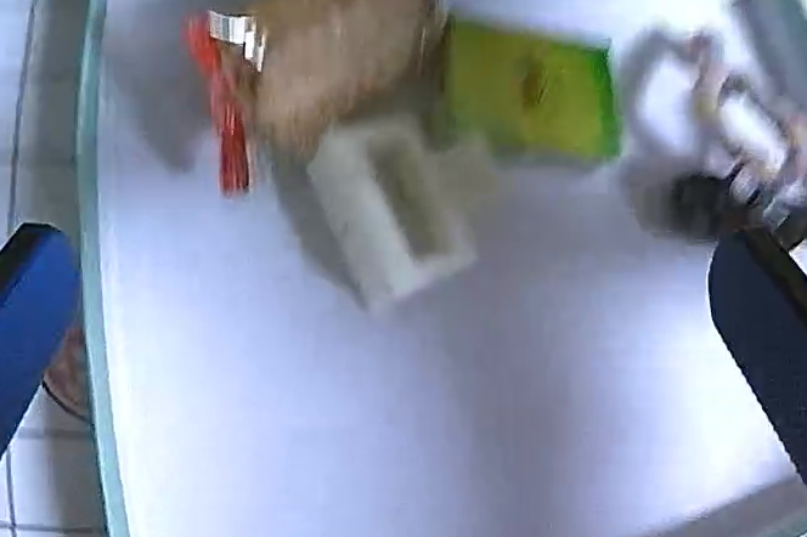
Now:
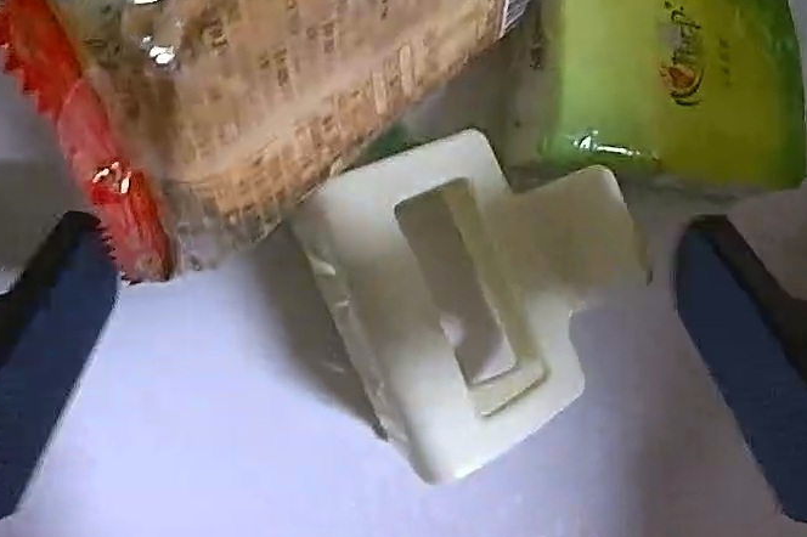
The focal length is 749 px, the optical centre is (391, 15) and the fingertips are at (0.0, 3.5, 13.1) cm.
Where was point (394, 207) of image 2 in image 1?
[363, 151]
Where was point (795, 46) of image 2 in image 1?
[609, 79]
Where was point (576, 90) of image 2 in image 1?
[464, 100]
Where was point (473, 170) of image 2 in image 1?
[410, 137]
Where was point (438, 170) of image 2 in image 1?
[388, 135]
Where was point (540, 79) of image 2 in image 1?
[443, 96]
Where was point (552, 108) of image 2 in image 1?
[450, 110]
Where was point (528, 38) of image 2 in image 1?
[436, 76]
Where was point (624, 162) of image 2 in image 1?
[496, 140]
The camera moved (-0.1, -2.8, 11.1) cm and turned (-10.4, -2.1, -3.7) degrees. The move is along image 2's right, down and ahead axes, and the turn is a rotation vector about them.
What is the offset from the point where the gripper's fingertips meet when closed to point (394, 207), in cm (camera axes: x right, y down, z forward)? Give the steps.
Same point in image 1: (363, 151)
Lens distortion: small
Without the rotation = (363, 151) rotated by (10.4, 2.1, 3.7) degrees = (387, 12)
Parallax in y = 12 - 207 = -195 px
Pixels from centre = 12 - 15 = -3 px
Depth = (focal length * move down - pixels from centre * move ahead) / parallax = (749 * (-2.8) - (-3) * 11.1) / (-195) = (-2097.2 - (-33.3)) / (-195) = -2063.9 / (-195) = 10.6 cm
Right of the camera = (x - centre x) * depth / focal length = (394 - 391) * 10.6 / 749 = 0.0 cm
Down from the camera = (y - centre y) * depth / focal length = (207 - 15) * 10.6 / 749 = 2.7 cm
Offset = (right, down, depth) - fingertips = (0.0, 2.7, 10.6) - (0.0, 3.5, 13.1) = (0.0, -0.8, -2.5) cm
Between the fingers? maybe
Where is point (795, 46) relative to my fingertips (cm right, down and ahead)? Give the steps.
Same point in image 1: (609, 79)
Lens distortion: too large to triangulate
Depth ≈ 15.2 cm
Right of the camera ≈ 9.1 cm
Down from the camera ≈ 0.7 cm
Offset = (right, down, depth) - fingertips = (9.1, 0.7, 15.2) - (0.0, 3.5, 13.1) = (9.1, -2.8, 2.1) cm
Between the fingers? no
